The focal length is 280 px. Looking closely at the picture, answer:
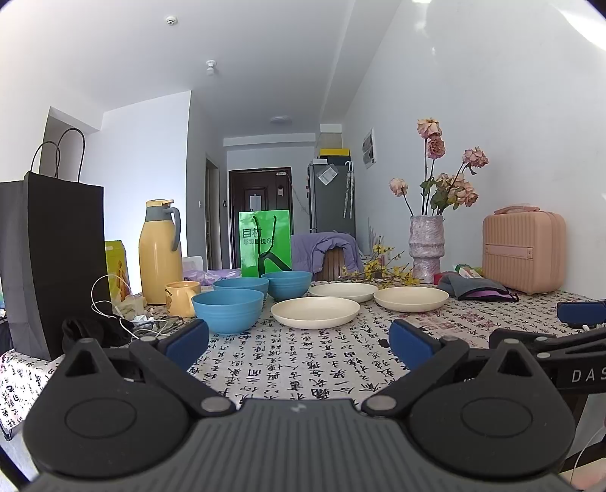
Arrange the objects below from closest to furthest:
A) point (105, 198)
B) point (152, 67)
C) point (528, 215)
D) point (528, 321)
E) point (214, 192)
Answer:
point (528, 321), point (528, 215), point (152, 67), point (105, 198), point (214, 192)

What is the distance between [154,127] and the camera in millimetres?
2802

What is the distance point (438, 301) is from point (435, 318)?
11.2cm

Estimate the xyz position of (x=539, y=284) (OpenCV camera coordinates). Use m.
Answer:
(0.640, 0.085, 0.553)

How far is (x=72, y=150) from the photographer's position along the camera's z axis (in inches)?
107.03

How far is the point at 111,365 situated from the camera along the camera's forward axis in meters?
0.07

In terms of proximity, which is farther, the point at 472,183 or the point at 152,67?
the point at 152,67

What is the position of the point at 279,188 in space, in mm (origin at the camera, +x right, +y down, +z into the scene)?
(-376, -1181, 5135)

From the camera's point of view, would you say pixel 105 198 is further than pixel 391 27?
Yes

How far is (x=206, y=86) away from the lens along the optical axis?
2769 millimetres

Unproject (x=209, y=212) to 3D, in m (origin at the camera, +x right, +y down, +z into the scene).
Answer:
(-1.393, -0.610, 4.167)

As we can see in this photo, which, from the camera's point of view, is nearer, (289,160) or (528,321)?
(528,321)

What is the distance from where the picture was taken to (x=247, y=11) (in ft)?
5.20

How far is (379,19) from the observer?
5.161ft

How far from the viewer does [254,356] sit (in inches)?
16.50

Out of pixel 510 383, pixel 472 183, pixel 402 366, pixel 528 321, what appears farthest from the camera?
pixel 472 183

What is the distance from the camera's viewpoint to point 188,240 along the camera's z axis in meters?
3.02

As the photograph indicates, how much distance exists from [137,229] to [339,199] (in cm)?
245.6

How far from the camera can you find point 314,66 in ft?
8.20

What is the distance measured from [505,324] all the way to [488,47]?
1.07 metres

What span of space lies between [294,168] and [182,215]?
2721 millimetres

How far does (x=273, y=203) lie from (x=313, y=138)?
4.601 feet

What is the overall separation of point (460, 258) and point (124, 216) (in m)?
3.31
